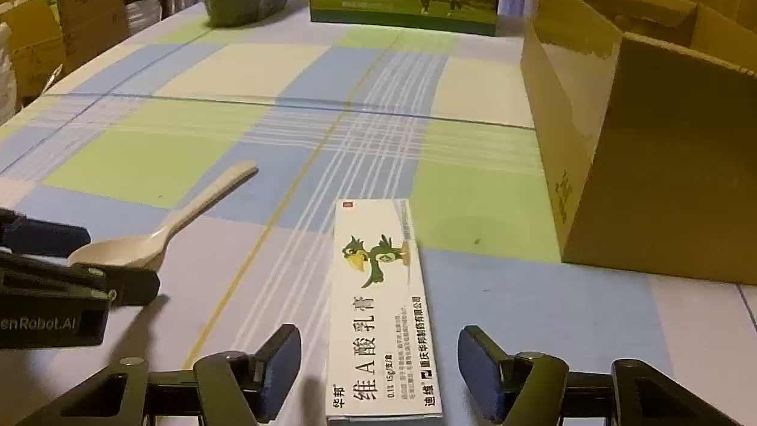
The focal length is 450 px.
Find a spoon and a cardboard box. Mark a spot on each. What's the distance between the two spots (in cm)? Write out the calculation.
Spoon: at (143, 248), depth ≈ 23.2 cm
Cardboard box: at (381, 371), depth ≈ 13.5 cm
Offset across the image ≈ 13.7 cm
Depth offset = 23.2 - 13.5 = 9.7 cm
Straight-line distance = sqrt(offset across the image^2 + depth offset^2) = sqrt(13.7^2 + 9.7^2) = 16.8 cm
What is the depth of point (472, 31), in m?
0.588
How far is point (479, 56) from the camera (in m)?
0.515
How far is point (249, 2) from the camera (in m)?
0.594
